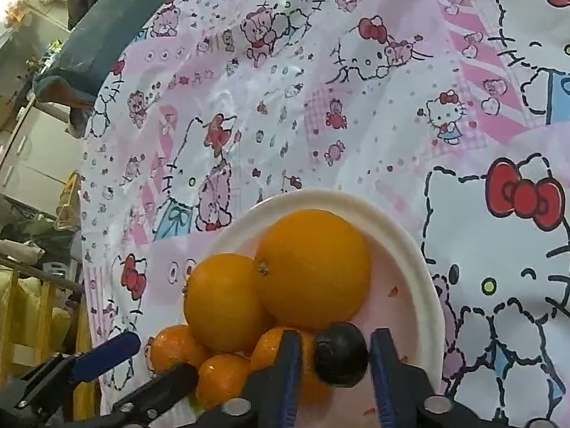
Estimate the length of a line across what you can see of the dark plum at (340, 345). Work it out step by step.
Actual size ~ 2.3 cm
Edges: (340, 322), (340, 387)
Apparent size = 387 - 322 = 65 px
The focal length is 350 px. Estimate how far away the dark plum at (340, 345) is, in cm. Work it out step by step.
Distance from the camera = focal length * actual size / apparent size = 350 * 2.3 / 65 = 12.4 cm
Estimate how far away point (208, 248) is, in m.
0.261
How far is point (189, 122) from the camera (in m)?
0.334
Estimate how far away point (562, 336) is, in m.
0.120
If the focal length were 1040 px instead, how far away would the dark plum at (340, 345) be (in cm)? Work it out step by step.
Distance from the camera = focal length * actual size / apparent size = 1040 * 2.3 / 65 = 36.8 cm
